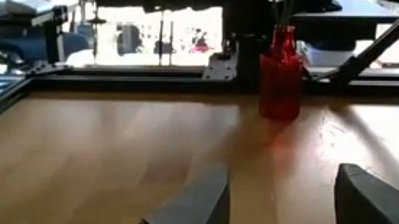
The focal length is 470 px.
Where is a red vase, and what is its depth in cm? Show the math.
Location: (281, 85)
Endpoints: (260, 72), (302, 73)
Size in the image = √((302 - 260)² + (73 - 72)²) = 42 px
Actual size ≈ 5.9 cm
Distance = focal length × actual size / size in the image = 470 × 5.9 / 42 = 66.0 cm
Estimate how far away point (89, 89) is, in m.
0.763
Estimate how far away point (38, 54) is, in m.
2.861
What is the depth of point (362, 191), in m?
0.087
